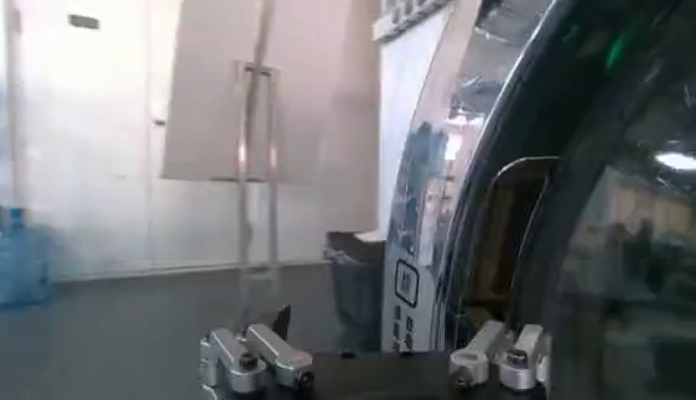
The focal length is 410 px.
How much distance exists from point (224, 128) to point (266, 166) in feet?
0.728

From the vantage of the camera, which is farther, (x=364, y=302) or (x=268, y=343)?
(x=364, y=302)

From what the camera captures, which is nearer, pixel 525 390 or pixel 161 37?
pixel 525 390

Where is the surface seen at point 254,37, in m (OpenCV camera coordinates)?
(-0.289, -0.499, 1.264)

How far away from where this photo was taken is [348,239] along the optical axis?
5.561ft

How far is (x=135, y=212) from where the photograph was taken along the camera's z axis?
270.2 cm

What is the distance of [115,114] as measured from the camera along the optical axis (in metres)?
2.615

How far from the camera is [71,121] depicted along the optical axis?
2.499 m

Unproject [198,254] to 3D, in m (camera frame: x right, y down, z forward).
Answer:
(-1.077, 0.394, 2.903)

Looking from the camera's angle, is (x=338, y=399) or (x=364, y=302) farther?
(x=364, y=302)

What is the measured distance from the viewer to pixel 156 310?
6.642 feet

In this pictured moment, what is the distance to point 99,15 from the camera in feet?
8.291

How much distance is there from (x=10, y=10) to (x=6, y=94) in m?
0.473

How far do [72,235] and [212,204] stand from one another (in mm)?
881

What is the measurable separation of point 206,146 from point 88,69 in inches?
71.93

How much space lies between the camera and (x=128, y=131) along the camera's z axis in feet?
8.712

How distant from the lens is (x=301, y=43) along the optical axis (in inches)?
54.73

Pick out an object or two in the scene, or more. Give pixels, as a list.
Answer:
- chrome ring [427,193]
